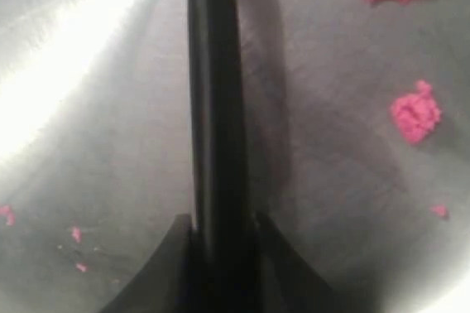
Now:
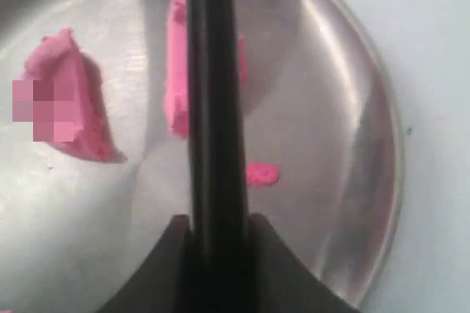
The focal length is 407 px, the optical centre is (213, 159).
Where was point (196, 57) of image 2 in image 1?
moved
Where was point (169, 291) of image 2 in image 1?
on the gripper
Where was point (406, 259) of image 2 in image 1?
out of view
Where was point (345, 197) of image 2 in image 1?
out of view
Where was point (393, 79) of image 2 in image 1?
out of view
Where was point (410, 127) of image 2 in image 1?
out of view
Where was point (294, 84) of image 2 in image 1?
out of view
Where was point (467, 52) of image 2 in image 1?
out of view
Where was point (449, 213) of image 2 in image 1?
out of view
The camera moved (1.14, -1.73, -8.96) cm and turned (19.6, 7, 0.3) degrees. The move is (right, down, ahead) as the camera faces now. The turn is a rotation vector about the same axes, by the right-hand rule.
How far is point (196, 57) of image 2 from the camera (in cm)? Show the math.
In image 1: it moved, so can't triangulate
Depth by eye: about 11.3 cm
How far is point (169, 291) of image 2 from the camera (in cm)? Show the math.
In image 1: it moves with the camera, so can't triangulate
Depth by eye: about 7.9 cm
